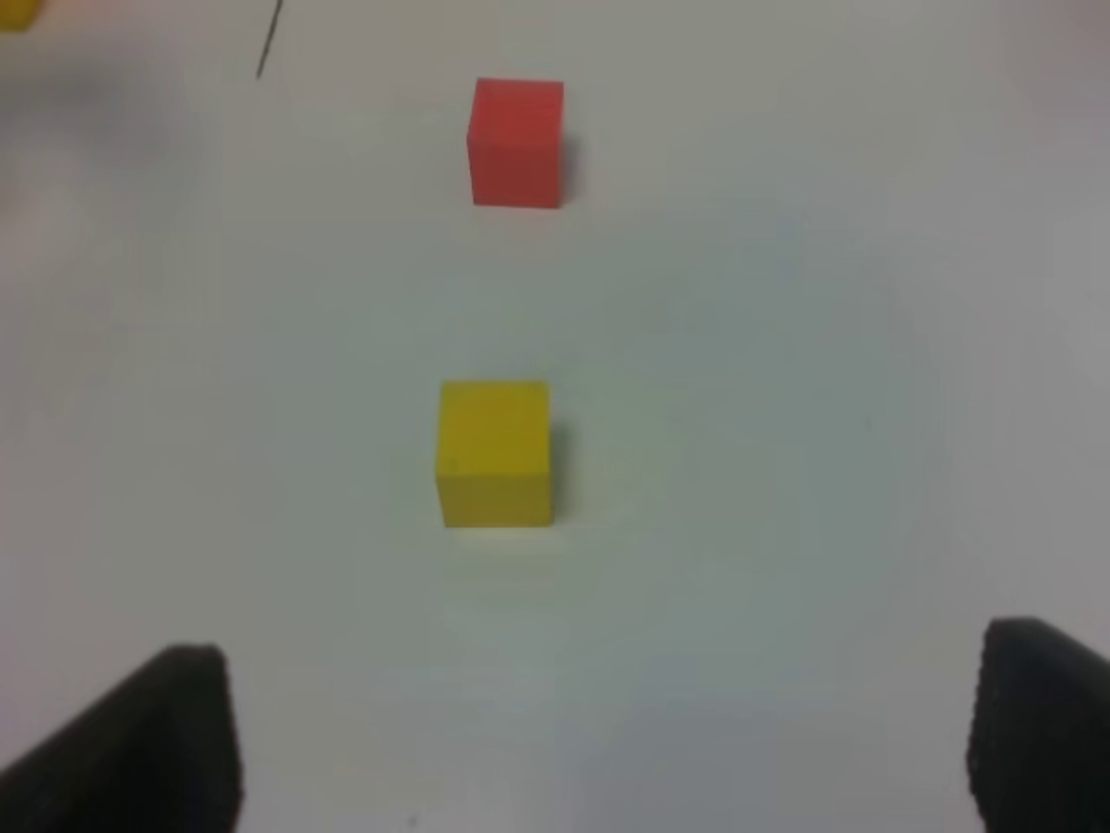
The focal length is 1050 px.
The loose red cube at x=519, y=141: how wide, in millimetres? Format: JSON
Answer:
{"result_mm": 41}
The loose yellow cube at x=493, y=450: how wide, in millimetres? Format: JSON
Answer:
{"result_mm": 38}
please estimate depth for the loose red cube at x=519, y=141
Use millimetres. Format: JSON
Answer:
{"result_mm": 451}
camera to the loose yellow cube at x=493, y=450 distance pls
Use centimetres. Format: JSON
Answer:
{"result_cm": 35.4}
